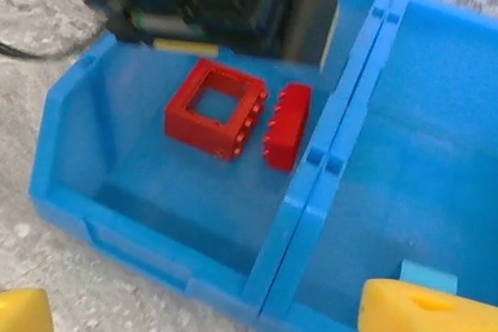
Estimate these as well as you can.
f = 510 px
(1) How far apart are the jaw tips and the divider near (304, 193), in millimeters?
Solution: 162
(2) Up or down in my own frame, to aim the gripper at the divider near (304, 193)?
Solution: down
